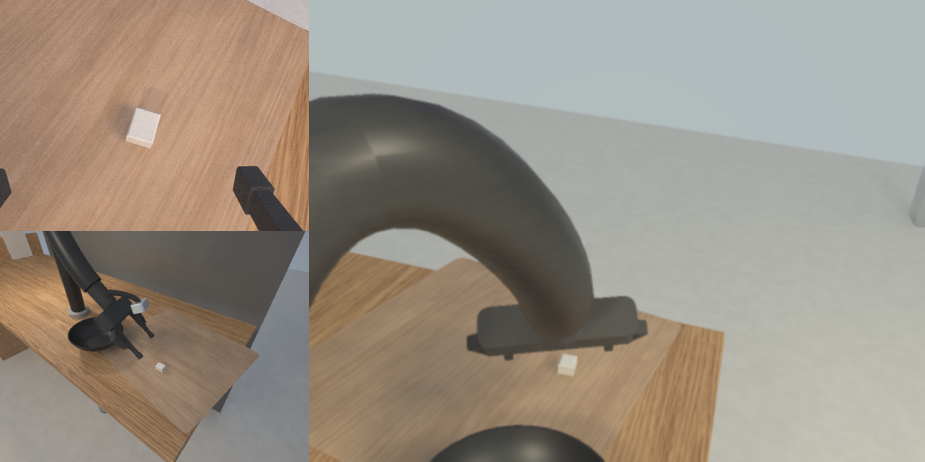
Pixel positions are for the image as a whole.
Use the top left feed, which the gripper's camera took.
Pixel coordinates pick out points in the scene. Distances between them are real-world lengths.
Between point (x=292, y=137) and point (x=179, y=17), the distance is 15.0 cm.
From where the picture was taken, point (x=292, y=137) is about 21.0 cm away.
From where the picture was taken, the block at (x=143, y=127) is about 17.5 cm away.
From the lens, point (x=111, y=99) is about 19.6 cm away.
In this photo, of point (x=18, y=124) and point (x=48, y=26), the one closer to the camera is point (x=18, y=124).
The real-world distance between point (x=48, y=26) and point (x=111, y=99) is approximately 9.1 cm.
